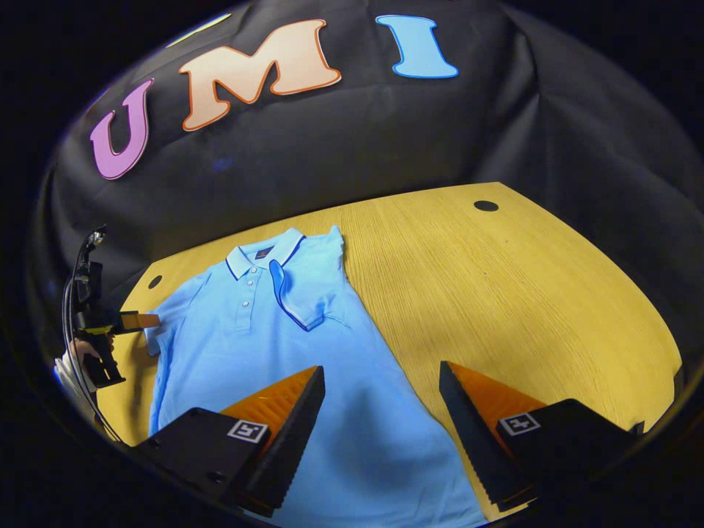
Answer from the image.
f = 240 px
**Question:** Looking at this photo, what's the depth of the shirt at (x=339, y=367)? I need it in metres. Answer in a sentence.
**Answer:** From the viewpoint of this photo, the shirt at (x=339, y=367) is 0.226 metres away.

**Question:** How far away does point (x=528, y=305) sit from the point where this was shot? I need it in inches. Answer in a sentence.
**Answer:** From the viewpoint of this photo, point (x=528, y=305) is 9.0 inches away.

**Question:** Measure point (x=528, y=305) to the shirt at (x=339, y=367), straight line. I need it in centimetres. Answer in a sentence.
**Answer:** The distance of point (x=528, y=305) from the shirt at (x=339, y=367) is about 24.3 centimetres.

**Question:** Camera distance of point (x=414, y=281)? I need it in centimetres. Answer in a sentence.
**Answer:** In this image, the depth of point (x=414, y=281) is roughly 30.6 centimetres.

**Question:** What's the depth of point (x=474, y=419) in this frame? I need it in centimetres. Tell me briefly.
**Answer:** The range from the camera to point (x=474, y=419) is 7.0 centimetres.

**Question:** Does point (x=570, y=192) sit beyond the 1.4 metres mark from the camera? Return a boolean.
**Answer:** False

